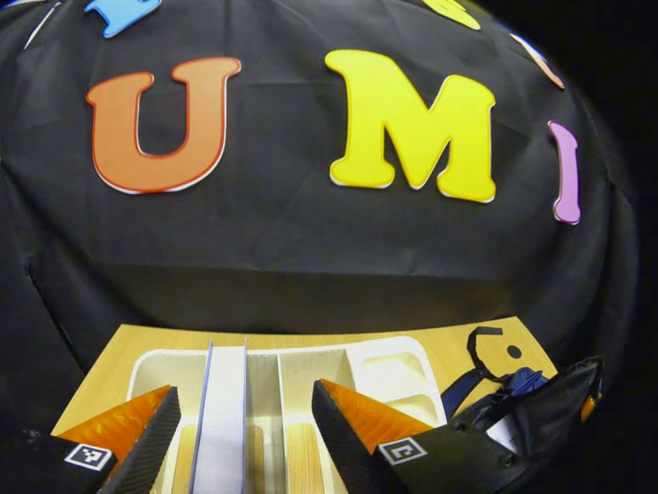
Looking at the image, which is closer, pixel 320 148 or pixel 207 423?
pixel 207 423

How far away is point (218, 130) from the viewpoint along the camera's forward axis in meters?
0.37

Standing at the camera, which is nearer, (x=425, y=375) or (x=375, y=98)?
(x=425, y=375)

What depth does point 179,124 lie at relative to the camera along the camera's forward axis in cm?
35.4

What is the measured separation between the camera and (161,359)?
223mm

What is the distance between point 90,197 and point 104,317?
0.33m

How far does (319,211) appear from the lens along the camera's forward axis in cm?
44.0

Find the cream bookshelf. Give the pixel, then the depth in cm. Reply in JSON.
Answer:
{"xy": [380, 363], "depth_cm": 27.7}

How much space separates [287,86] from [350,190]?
0.741 ft

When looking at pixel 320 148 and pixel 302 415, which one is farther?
pixel 320 148

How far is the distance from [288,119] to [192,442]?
56.9cm

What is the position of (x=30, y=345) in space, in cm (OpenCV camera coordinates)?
(-67.8, 25.6, 28.3)

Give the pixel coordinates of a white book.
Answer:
[497,432]

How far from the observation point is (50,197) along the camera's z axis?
0.986 ft

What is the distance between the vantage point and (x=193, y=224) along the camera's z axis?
40.8 cm

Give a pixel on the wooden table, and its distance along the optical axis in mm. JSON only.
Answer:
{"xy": [109, 371], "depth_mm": 318}

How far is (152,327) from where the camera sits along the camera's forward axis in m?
0.47

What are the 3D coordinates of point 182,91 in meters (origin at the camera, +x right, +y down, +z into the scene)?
(-0.213, -0.314, 0.333)

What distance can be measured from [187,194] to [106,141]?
0.658 feet

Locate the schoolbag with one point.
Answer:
(537, 405)

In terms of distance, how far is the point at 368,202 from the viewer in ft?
1.48
